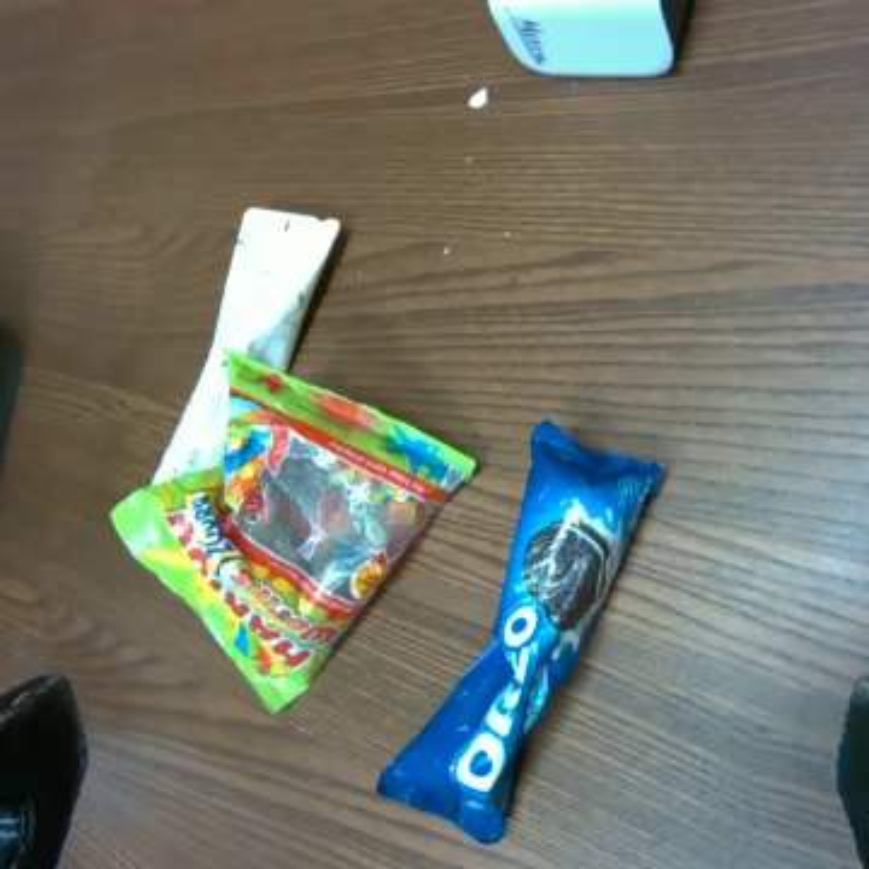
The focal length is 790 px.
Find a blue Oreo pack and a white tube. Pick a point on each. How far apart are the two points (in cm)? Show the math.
Blue Oreo pack: pixel (450, 776), depth: about 33.6 cm
White tube: pixel (283, 249), depth: about 47.9 cm
Offset in the image plane: about 27.9 cm
Depth offset = 47.9 - 33.6 = 14.3 cm
Total distance = sqrt(offset in the image plane^2 + depth offset^2) = sqrt(27.9^2 + 14.3^2) = 31.4 cm
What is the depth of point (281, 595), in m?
0.397
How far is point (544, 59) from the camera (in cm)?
40.4
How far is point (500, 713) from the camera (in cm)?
32.6
